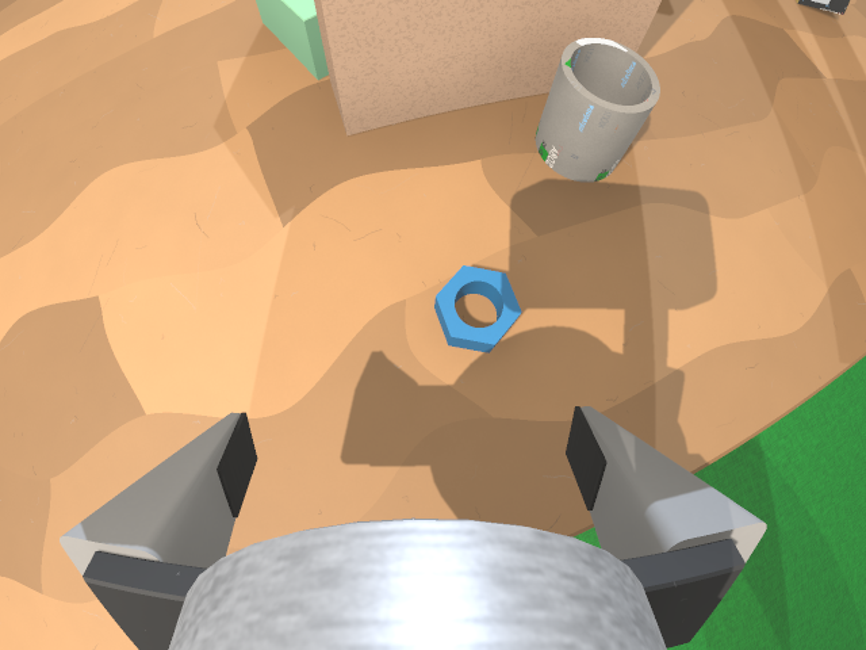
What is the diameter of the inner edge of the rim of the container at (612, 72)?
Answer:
Around 3 cm
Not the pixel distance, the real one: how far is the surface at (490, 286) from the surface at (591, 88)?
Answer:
Around 10 cm
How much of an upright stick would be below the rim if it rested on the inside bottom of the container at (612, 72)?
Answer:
Around 4 cm
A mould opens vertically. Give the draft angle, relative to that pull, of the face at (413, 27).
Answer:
Around 0°
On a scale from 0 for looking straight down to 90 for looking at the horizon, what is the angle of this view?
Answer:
Around 15°
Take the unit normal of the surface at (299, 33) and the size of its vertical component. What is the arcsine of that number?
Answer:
Around 0°
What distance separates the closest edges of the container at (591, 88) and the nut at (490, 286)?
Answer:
Around 6 cm
